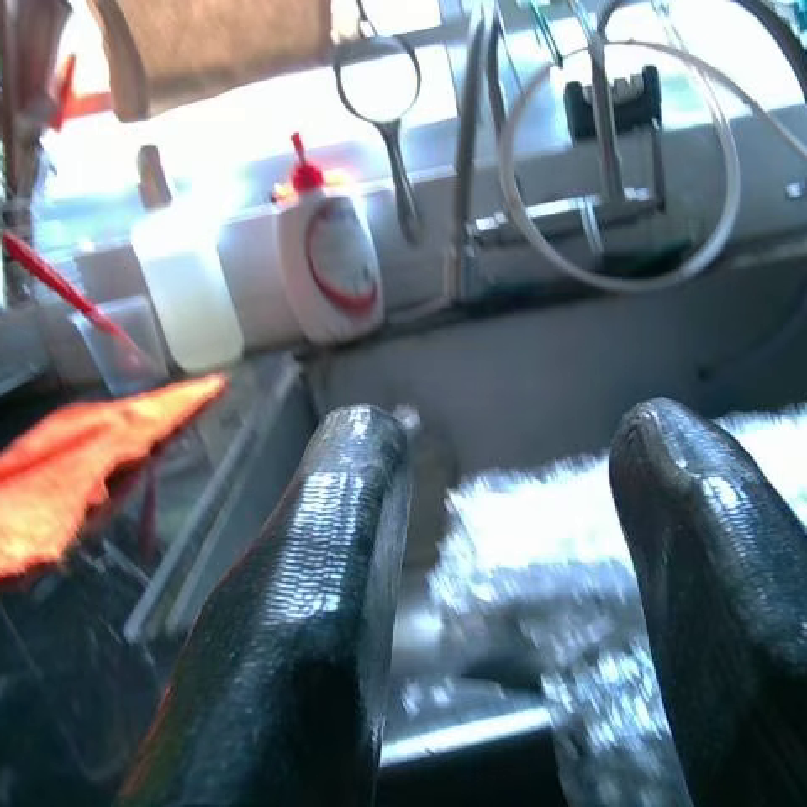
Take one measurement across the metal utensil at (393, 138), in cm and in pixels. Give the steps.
True size ~ 18.4 cm
Edges: (368, 37), (419, 241)
Size in the image = sqrt((419 - 368)**2 + (241 - 37)**2) = 210 px
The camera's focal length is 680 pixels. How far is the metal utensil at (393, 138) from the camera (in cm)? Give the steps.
Distance from the camera = focal length * true size / size in the image = 680 * 18.4 / 210 = 59.6 cm
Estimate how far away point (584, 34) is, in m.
0.584
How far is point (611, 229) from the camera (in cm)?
63.2
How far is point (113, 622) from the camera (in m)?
0.241
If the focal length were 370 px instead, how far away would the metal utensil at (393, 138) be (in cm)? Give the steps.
Distance from the camera = focal length * true size / size in the image = 370 * 18.4 / 210 = 32.4 cm
